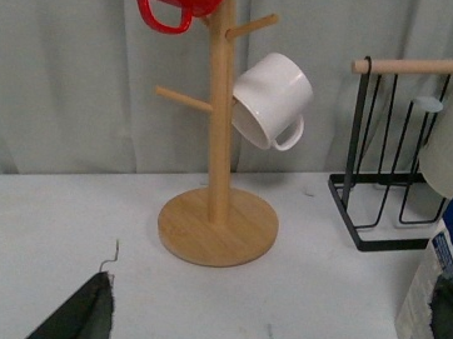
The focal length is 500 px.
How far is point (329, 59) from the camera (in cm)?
52.9
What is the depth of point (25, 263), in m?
0.483
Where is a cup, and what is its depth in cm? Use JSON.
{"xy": [273, 93], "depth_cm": 45.6}
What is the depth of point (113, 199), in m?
0.579
